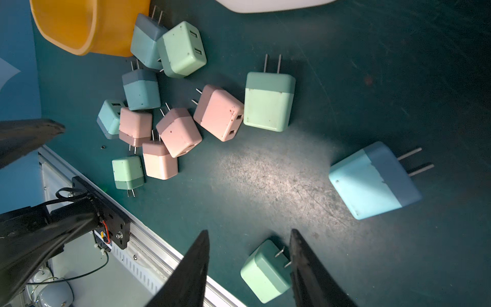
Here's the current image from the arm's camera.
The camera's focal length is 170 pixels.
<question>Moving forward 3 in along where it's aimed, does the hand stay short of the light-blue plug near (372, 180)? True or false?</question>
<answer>False.</answer>
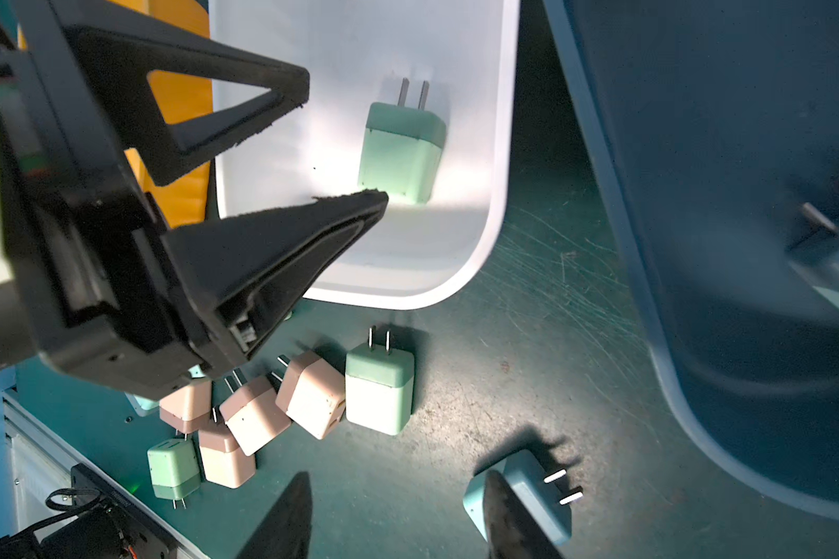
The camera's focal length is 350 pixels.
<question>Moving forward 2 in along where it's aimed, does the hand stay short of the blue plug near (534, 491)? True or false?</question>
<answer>True.</answer>
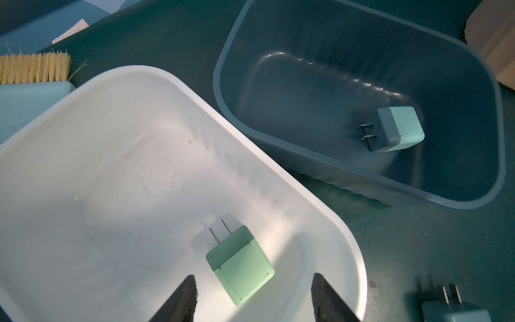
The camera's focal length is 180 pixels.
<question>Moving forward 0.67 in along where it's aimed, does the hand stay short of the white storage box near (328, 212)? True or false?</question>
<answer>True.</answer>
